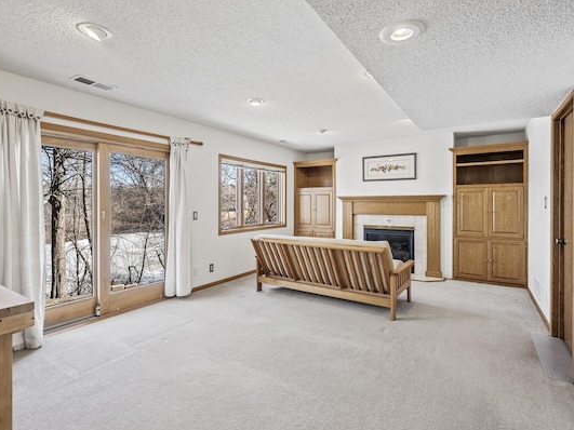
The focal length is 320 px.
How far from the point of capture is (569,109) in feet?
8.44

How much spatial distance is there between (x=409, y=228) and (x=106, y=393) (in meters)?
4.80

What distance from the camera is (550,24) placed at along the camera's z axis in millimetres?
1535

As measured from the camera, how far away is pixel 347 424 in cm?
181

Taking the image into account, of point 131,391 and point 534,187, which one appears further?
point 534,187

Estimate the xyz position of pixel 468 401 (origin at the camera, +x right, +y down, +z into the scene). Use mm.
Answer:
(1137, 1164, 1970)

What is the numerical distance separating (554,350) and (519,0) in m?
2.72

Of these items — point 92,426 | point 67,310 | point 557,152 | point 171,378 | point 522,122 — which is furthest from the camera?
point 522,122

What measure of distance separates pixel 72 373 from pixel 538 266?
4786mm

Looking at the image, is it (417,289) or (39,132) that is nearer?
(39,132)

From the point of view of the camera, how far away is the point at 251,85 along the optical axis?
10.2 feet

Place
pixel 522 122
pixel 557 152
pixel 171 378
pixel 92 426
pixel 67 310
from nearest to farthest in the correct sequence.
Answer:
pixel 92 426 < pixel 171 378 < pixel 557 152 < pixel 67 310 < pixel 522 122

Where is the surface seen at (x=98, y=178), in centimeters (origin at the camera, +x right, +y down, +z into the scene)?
(-208, -40, 359)

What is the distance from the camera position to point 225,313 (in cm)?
362

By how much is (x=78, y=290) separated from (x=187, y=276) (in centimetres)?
121

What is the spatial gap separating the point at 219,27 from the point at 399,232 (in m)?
4.54

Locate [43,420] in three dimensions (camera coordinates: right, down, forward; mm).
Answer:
(-1406, 1192, 1912)

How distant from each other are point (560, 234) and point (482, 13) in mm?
2373

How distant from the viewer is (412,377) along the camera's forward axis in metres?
2.25

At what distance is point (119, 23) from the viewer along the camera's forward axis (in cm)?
204

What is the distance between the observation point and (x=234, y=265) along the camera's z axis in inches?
210

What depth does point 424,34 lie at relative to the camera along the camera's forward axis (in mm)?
1658

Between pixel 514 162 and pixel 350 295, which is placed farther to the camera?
pixel 514 162
